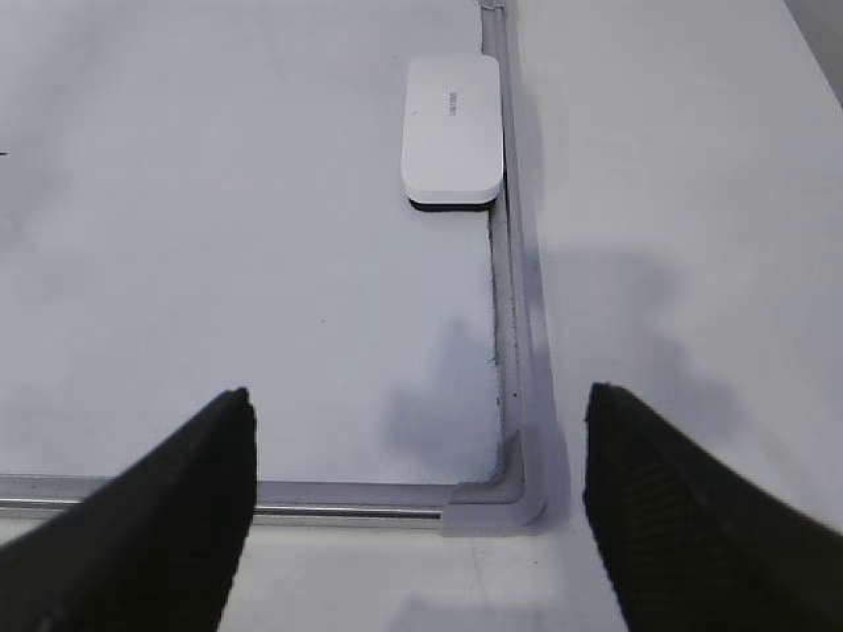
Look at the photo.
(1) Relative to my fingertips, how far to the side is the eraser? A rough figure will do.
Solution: 27 mm right
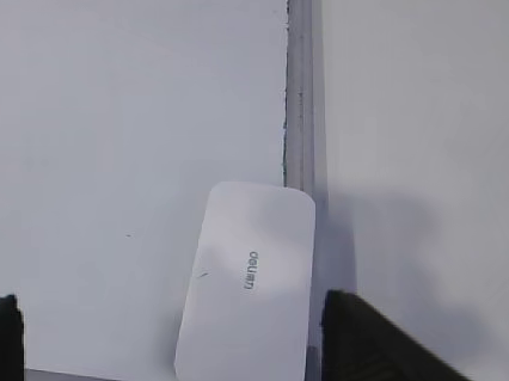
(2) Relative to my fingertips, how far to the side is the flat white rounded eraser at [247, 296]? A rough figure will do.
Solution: 42 mm right
